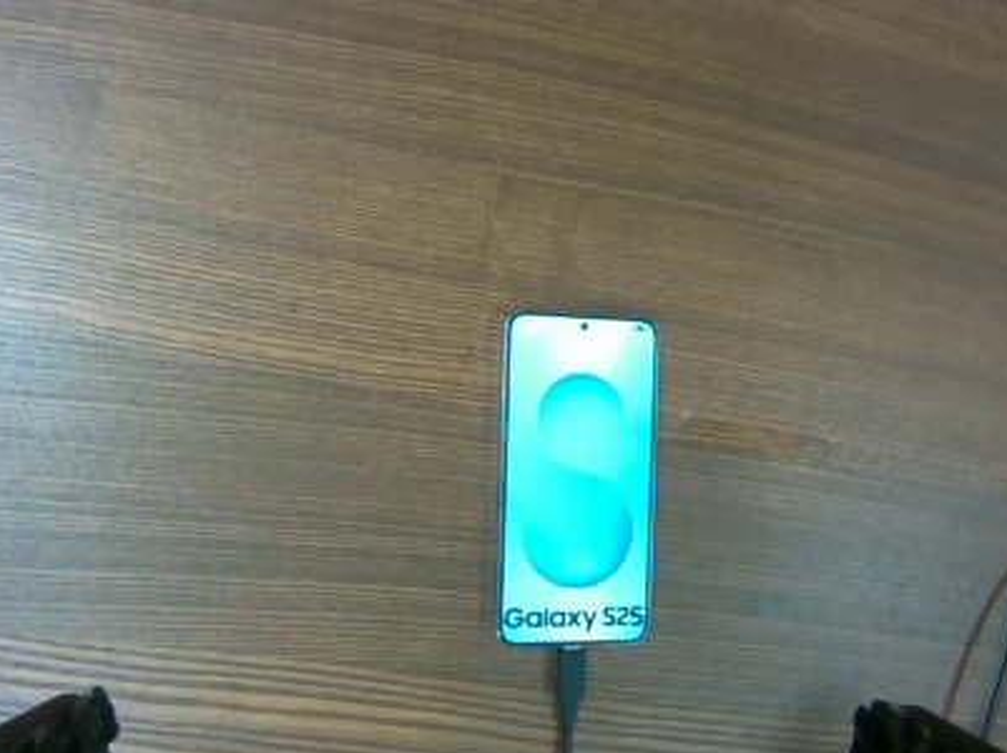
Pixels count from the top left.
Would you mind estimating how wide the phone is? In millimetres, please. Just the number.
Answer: 68
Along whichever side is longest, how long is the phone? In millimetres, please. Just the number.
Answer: 143
